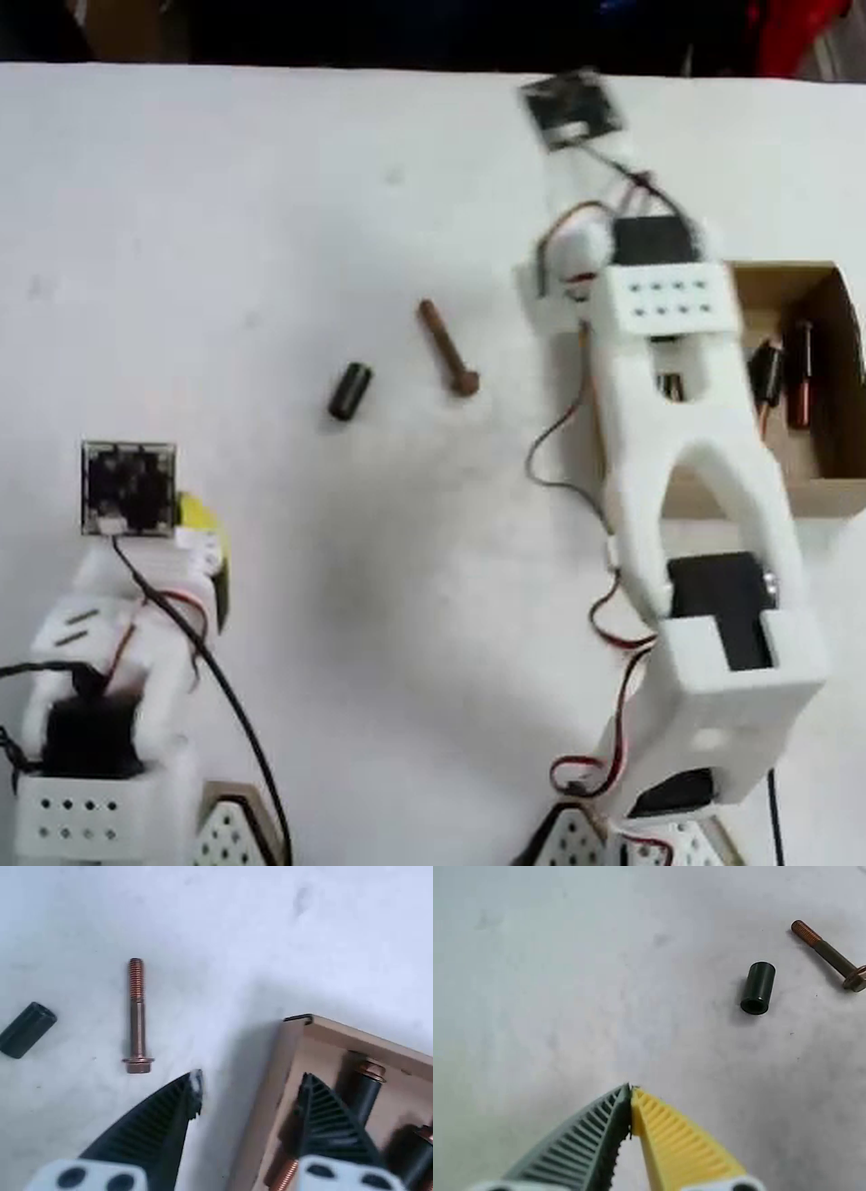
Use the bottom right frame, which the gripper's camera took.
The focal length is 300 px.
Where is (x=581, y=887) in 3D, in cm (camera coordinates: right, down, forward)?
(-6.5, -13.2, 28.7)

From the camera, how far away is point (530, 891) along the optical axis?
28.6 cm

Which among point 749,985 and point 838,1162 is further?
point 749,985

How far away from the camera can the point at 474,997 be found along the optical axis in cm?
22.3

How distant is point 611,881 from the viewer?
0.952 feet

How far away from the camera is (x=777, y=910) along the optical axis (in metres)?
0.27

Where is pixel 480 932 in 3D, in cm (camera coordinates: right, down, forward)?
(-14.4, -8.2, 26.0)

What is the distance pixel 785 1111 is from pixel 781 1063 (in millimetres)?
30

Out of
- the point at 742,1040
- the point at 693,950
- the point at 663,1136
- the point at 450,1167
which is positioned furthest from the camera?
the point at 693,950

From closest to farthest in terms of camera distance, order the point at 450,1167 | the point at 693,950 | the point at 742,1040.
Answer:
1. the point at 450,1167
2. the point at 742,1040
3. the point at 693,950

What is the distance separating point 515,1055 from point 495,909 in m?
0.15

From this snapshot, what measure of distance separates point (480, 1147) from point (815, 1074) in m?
0.20

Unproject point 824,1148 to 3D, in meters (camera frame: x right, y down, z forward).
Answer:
(0.096, 0.066, 0.168)

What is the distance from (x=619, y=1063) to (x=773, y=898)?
0.20m

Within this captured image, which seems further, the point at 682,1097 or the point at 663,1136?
the point at 682,1097

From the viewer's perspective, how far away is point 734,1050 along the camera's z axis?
0.653ft

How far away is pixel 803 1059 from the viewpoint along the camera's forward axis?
0.20 meters

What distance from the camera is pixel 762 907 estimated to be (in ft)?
0.88

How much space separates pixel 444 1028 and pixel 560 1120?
0.356ft

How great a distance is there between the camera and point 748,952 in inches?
9.51

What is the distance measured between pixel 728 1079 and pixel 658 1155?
11.0 centimetres

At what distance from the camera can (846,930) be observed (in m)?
0.25
